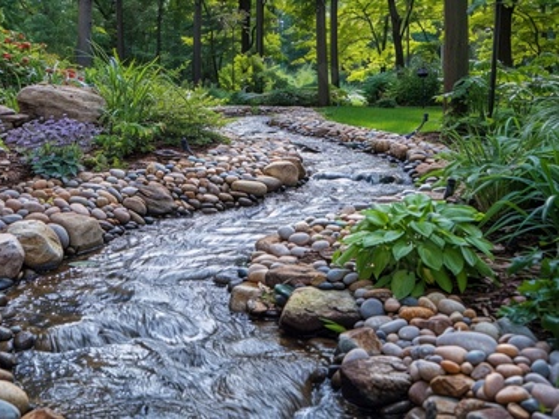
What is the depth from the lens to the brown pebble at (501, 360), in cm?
254.3
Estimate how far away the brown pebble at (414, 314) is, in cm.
307.4
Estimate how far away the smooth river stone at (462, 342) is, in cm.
271.8
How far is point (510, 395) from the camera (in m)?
2.303
